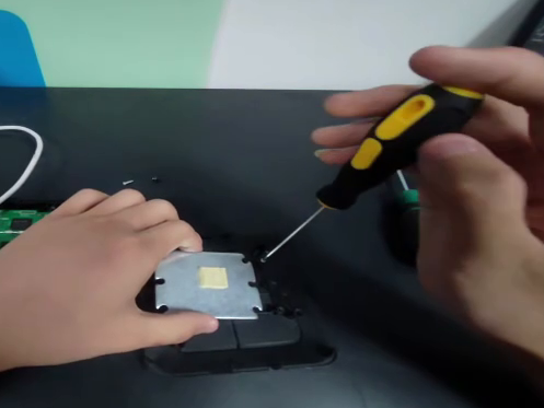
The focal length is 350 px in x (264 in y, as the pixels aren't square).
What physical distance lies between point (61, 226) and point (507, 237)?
16.6 cm

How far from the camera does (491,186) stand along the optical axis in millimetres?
123

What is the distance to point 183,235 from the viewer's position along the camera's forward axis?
0.182m

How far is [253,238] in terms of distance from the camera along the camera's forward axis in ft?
0.823

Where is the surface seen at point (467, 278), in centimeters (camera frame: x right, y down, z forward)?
(5.9, 3.2, 14.1)

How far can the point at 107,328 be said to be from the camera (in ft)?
0.450

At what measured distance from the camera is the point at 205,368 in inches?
7.34

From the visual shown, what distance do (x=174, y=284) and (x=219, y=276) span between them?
0.029 metres

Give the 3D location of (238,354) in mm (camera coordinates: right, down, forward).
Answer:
(-19, 108, 196)

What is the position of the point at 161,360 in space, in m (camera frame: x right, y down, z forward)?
(-0.058, 0.111, 0.180)

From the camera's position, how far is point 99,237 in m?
0.142

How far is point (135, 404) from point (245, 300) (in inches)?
3.61

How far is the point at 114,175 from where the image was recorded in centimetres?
25.9

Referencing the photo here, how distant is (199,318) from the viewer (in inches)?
7.16

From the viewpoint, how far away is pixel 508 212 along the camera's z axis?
0.417 feet
